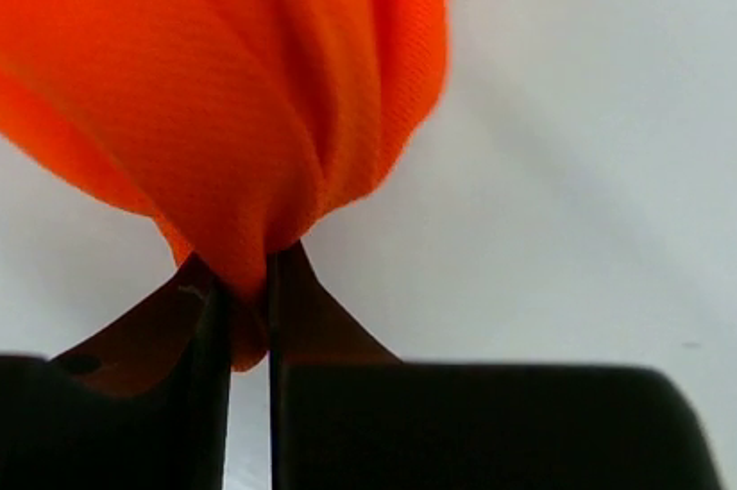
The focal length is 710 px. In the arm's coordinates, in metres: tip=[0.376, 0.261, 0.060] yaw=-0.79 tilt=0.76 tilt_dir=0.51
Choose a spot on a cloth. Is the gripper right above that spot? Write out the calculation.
Cloth: at (233, 43)
Spot straight below the gripper: (222, 190)
Gap right in the image ≈ -0.005 m
Gap up in the image ≈ 0.040 m
Image right, in the arm's axes = (cos(yaw), sin(yaw)) = (cos(-0.79), sin(-0.79)) = (0.704, -0.710)
Image up, in the arm's axes = (-sin(yaw), cos(yaw)) = (0.710, 0.704)
Move = gap right × image right + gap up × image up = -0.005 × (0.704, -0.710) + 0.040 × (0.710, 0.704) = (0.025, 0.032) m
New position = tip + move = (0.376, 0.261) + (0.025, 0.032) = (0.401, 0.293) m
Length of the move = √(0.025² + 0.032²) = 0.041 m
Lined up (within 0.02 m)? 0.041 ≥ 0.02, so no
